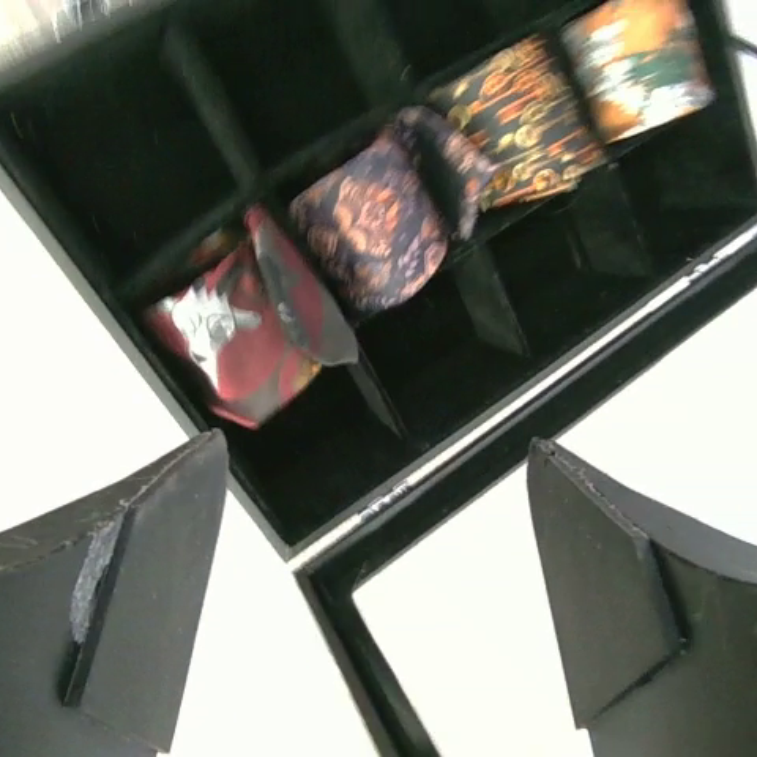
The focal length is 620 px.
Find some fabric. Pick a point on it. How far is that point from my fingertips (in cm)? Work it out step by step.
Where the fingertips would meet: at (375, 452), depth ≈ 14.9 cm
Fabric: at (634, 51), depth ≈ 31.6 cm
Ahead = object depth - fingertip depth = 31.6 - 14.9 = 16.7 cm
Right of the fingertips ≈ 13.1 cm
Down from the fingertips ≈ -18.7 cm
Straight-line distance = √(ahead² + right² + down²) = √(16.7² + 13.1² + (-18.7)²) = 28.3 cm
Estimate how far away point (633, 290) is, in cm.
35.6
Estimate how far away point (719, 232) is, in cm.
36.4
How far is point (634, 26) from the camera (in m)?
0.313
